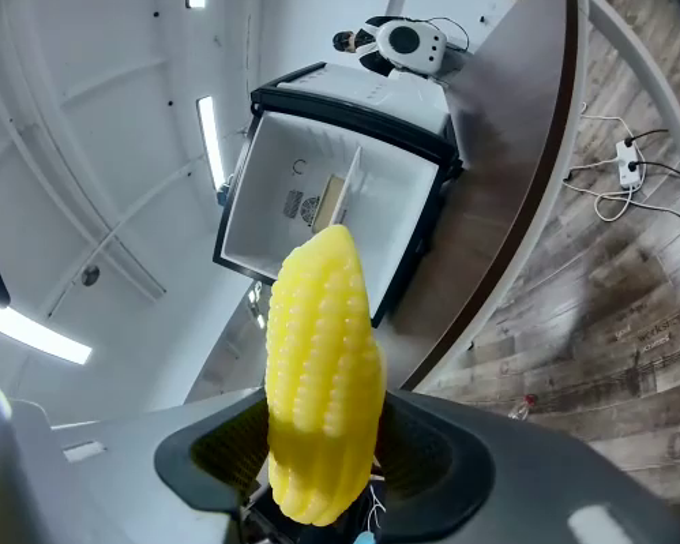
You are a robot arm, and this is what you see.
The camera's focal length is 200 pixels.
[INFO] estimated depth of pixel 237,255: 21 in
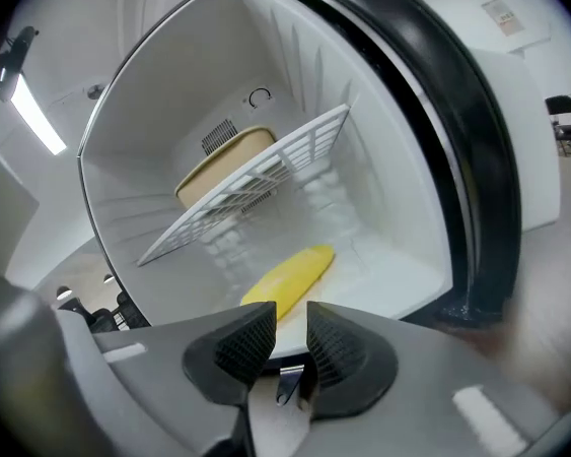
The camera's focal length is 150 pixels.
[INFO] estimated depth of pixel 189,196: 8 in
